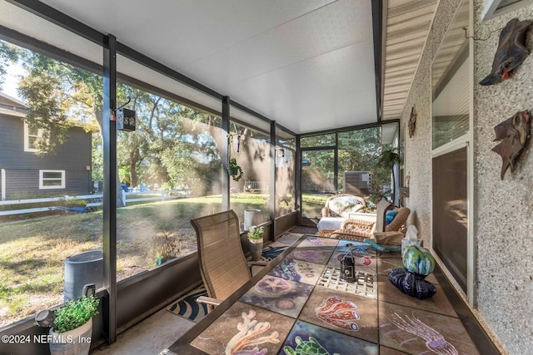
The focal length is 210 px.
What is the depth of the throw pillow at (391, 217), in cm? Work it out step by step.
Opposite edges: (394, 209), (386, 226)
Actual size: about 28.6 cm
Size in pixels = sqrt((394 - 386)^2 + (226 - 209)^2) = 19 px
Depth = focal length * actual size / size in pixels = 210 * 28.6 / 19 = 316.1 cm
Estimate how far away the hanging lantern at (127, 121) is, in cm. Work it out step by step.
Opposite edges: (125, 108), (125, 131)
Actual size: about 20.3 cm
Size in pixels = 131 - 108 = 23 px
Depth = focal length * actual size / size in pixels = 210 * 20.3 / 23 = 185.3 cm
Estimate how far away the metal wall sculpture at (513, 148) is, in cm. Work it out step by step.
Opposite edges: (512, 116), (503, 179)
Actual size: about 19.8 cm
Size in pixels = sqrt((512 - 503)^2 + (179 - 116)^2) = 64 px
Depth = focal length * actual size / size in pixels = 210 * 19.8 / 64 = 65.0 cm
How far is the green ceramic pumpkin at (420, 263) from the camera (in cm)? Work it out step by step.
Opposite edges: (402, 261), (434, 261)
Actual size: about 16.6 cm
Size in pixels = 434 - 402 = 32 px
Depth = focal length * actual size / size in pixels = 210 * 16.6 / 32 = 108.9 cm
